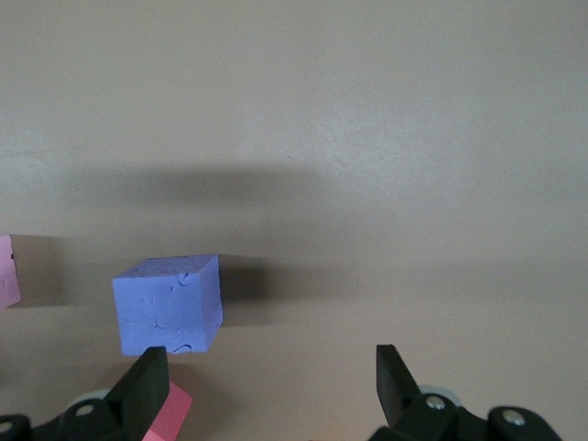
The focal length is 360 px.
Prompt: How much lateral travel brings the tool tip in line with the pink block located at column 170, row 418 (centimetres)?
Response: Left by 9.1 centimetres.

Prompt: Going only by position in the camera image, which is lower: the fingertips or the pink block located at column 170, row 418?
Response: The pink block located at column 170, row 418.

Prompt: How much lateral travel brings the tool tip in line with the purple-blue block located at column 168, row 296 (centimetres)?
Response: Left by 7.8 centimetres.

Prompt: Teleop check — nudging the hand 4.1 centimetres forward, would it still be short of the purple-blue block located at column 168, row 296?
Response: Yes.

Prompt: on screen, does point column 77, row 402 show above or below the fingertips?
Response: Below.

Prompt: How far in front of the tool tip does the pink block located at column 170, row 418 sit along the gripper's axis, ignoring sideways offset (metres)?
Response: Approximately 0.112 metres.

